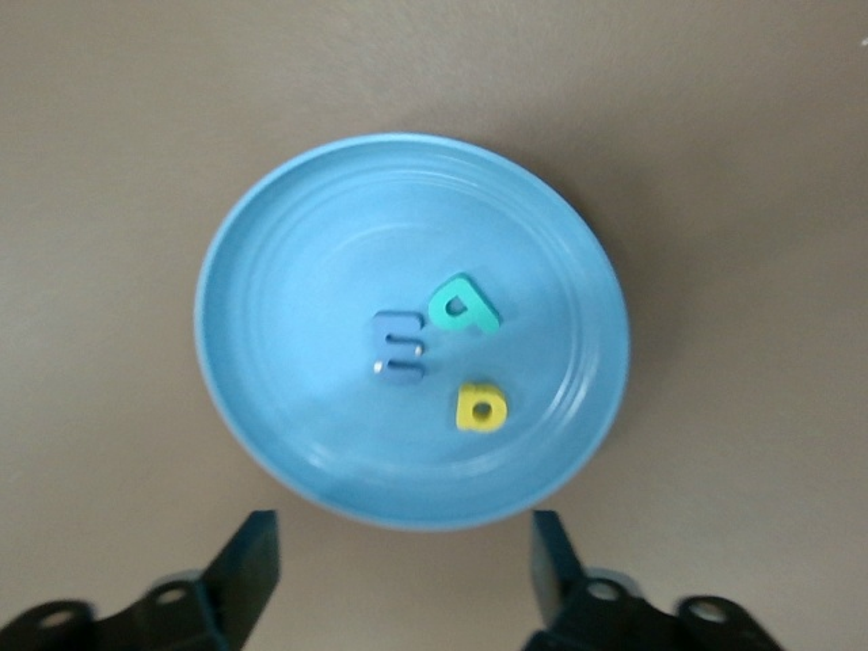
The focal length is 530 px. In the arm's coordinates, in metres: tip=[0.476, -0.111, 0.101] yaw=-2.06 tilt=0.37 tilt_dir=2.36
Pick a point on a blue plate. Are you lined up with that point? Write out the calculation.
Blue plate: at (339, 345)
Going straight down, the gripper lands at: (440, 365)
Error right in the picture ≈ -0.050 m
Error up in the picture ≈ 0.009 m
Picture right, in the arm's axes = (cos(yaw), sin(yaw)) = (cos(-2.06), sin(-2.06)) = (-0.470, -0.883)
Picture up, in the arm's axes = (-sin(yaw), cos(yaw)) = (0.883, -0.470)
Move = error right * picture right + error up * picture up = -0.050 * (-0.470, -0.883) + 0.009 * (0.883, -0.470) = (0.031, 0.040) m
New position = tip + move = (0.476, -0.111) + (0.031, 0.040) = (0.507, -0.071) m
Distance to move = sqrt(0.031^2 + 0.040^2) = 0.051 m
Lined up (within 0.02 m)? 0.051 >= 0.02, so no
